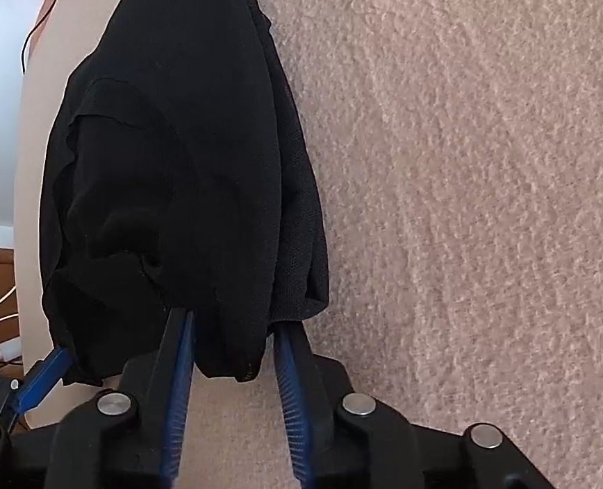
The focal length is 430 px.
[INFO] which nearer the spot at x=313, y=96 vs the spot at x=515, y=46: spot at x=515, y=46
[INFO] 3D dist the spot at x=421, y=406 to the spot at x=244, y=342 (cm): 5.6
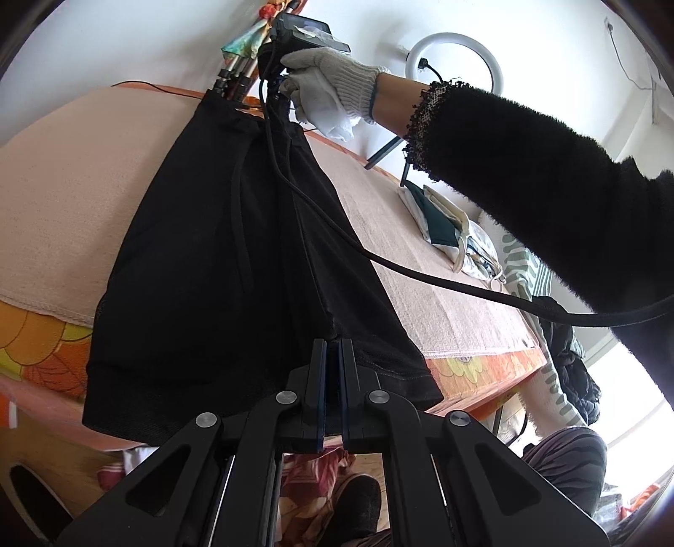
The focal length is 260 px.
[INFO] which nearer the spot at x=259, y=125 vs the spot at x=151, y=440: spot at x=151, y=440
[INFO] 3D dist the spot at x=259, y=125 to the spot at x=151, y=440 (cm): 41.1
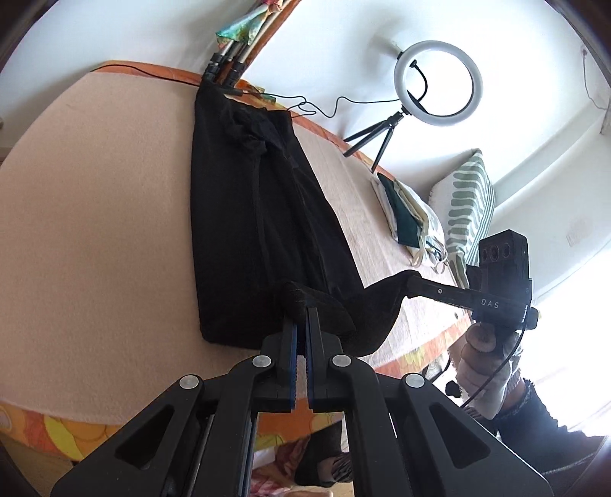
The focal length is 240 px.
[INFO] which nearer the spot at x=403, y=317 vs the spot at x=289, y=106: spot at x=403, y=317
[INFO] 3D dist the spot at x=233, y=83 to the spot at x=283, y=133 (cm): 17.9
